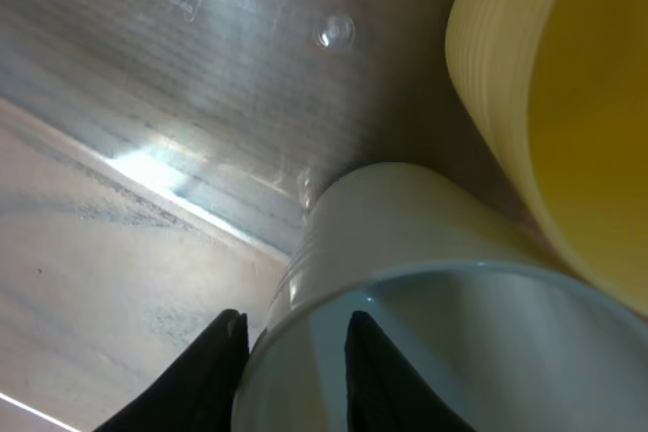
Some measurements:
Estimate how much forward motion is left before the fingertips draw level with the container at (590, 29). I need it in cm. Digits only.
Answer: 6.6
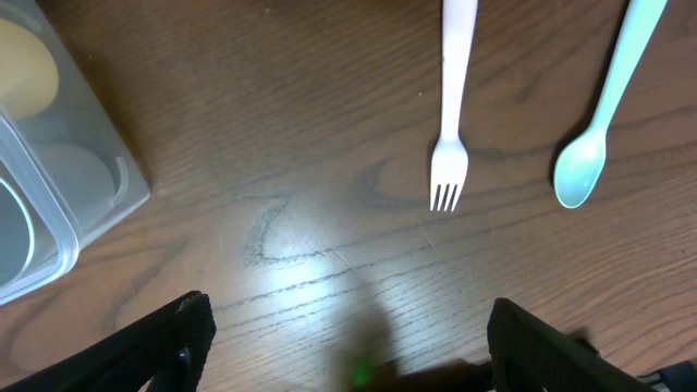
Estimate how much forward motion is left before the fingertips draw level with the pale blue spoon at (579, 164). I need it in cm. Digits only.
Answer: 16.2
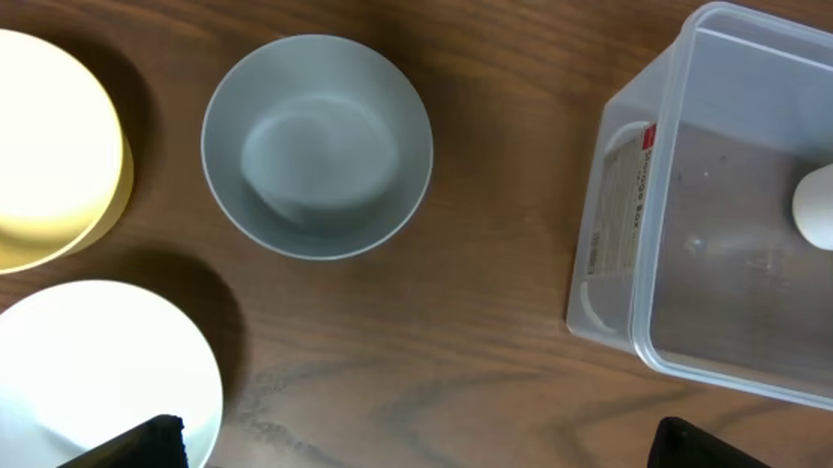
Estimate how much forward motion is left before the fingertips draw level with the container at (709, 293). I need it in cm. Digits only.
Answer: 22.4
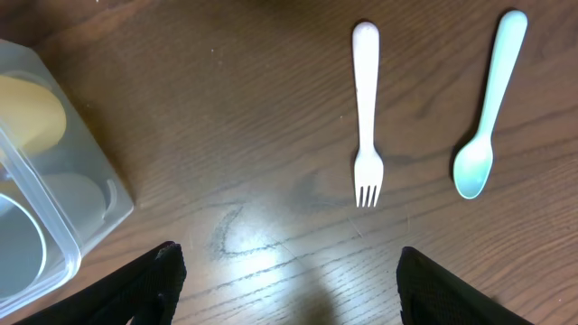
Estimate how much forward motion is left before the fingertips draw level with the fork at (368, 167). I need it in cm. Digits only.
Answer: 16.0
